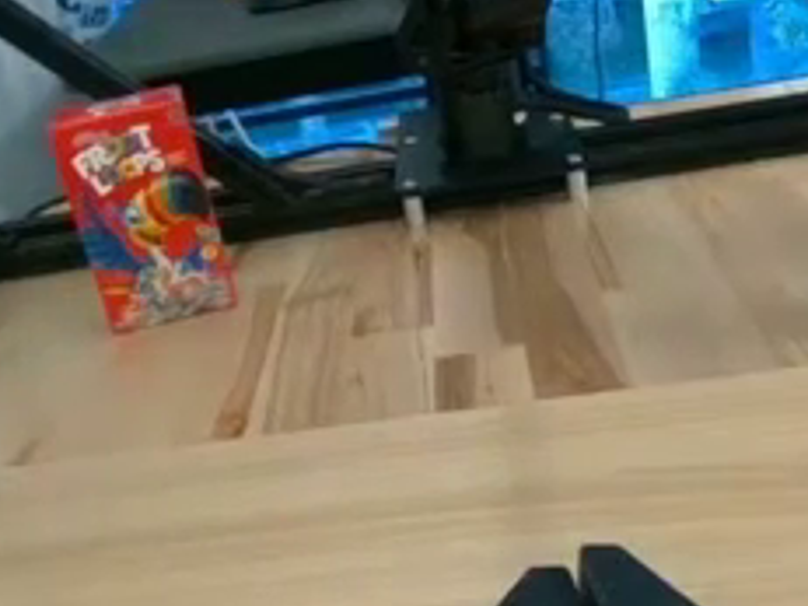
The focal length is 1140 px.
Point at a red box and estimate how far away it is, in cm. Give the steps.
Position in the image: (141, 208)
Endpoints: (112, 103), (175, 318)
Apparent size = √((175 - 112)² + (318 - 103)²) = 224 px
True size ≈ 12.2 cm
Depth = focal length · true size / apparent size = 1140 · 12.2 / 224 = 62.1 cm
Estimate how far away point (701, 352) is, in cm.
52.3
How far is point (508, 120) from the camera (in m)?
0.74
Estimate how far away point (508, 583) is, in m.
0.32
